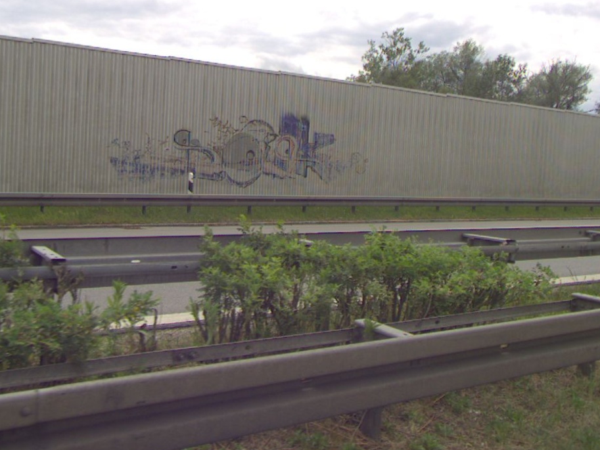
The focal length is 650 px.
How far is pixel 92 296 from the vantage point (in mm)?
3052

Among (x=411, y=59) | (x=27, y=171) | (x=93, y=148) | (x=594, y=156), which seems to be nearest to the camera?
(x=27, y=171)

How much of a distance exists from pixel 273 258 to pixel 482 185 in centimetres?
2522

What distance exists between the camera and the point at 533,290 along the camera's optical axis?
4.45 m

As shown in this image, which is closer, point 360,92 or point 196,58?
point 196,58

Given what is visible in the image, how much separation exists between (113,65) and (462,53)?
66.5m

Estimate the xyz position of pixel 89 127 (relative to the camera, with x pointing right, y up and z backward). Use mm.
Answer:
(-5741, 2534, -16919)

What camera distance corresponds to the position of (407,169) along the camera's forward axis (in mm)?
24985

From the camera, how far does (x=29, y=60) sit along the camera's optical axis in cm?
1565

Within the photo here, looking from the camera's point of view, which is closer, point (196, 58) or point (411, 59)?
point (196, 58)

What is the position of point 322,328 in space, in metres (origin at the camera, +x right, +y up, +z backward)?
(0.10, -0.52, -3.51)

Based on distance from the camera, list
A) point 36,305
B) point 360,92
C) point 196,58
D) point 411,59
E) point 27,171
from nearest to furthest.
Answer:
1. point 36,305
2. point 27,171
3. point 196,58
4. point 360,92
5. point 411,59

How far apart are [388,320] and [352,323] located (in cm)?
41

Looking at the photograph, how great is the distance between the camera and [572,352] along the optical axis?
398 cm

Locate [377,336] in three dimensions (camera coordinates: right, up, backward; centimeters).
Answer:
(36, -52, -328)

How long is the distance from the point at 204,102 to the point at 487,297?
615 inches

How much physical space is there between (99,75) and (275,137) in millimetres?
6223

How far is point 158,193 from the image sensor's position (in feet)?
53.5

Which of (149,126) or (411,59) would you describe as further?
(411,59)

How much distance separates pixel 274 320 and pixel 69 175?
14.6m

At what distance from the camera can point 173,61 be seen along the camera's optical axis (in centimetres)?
1835

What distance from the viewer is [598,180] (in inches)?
1327

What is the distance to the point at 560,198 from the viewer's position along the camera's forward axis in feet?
91.9
